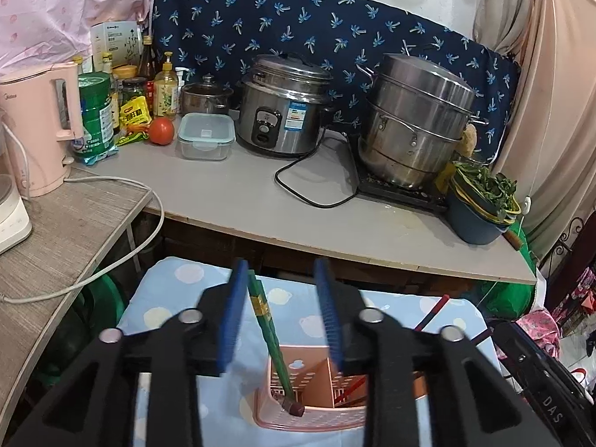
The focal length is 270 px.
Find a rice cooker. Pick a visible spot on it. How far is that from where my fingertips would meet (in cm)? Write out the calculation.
Where the fingertips would meet: at (280, 263), depth ≈ 13.1 cm
Rice cooker: at (284, 109), depth ≈ 67.0 cm
Ahead = object depth - fingertip depth = 67.0 - 13.1 = 53.9 cm
Right of the fingertips ≈ 1.1 cm
Down from the fingertips ≈ -24.5 cm
Total distance = sqrt(ahead^2 + right^2 + down^2) = sqrt(53.9^2 + 1.1^2 + (-24.5)^2) = 59.2 cm
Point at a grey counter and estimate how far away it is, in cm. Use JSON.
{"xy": [262, 207], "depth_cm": 56.7}
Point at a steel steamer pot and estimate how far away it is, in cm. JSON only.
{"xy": [418, 127], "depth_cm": 56.4}
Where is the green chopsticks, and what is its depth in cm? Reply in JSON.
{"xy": [267, 327], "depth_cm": 19.8}
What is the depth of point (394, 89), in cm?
57.8
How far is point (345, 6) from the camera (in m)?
0.732
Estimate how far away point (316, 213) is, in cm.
58.4
